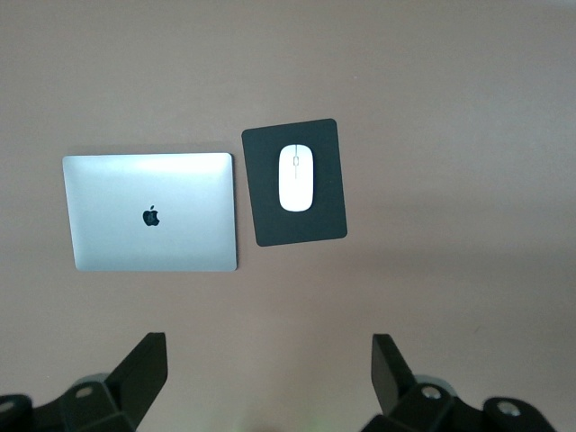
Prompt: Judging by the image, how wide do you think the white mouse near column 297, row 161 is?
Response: 5.8 cm

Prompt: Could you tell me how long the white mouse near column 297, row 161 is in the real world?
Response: 11.3 cm

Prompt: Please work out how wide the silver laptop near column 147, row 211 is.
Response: 20.9 cm

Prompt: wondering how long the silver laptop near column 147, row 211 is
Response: 30.4 cm

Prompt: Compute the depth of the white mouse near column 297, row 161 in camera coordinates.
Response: 58.8 cm

